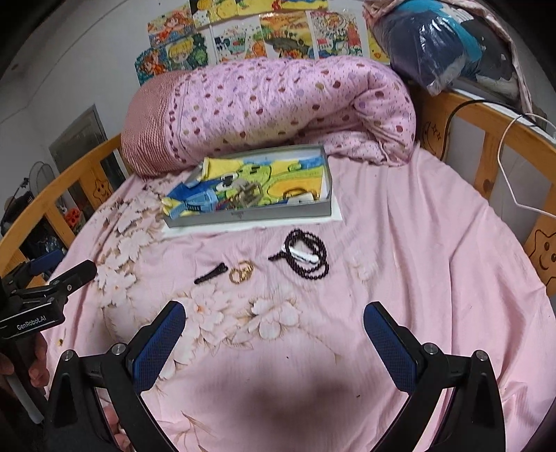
does point (272, 286) exceed 70 centimetres in distance from the camera
No.
Camera-to-clip @ (210, 273) range, in cm? Digits only.
31.8
Point (154, 335) from point (238, 147), distance, in cm? Digits only.
57.0
distance from the clip @ (210, 273) to point (147, 298), in cm? Digits only.
12.1
Can you tell if point (147, 298) is closer to the camera than point (221, 205)?
Yes.
How far off is point (238, 147) from whoever took this picture, in cm? Digits only.
55.4
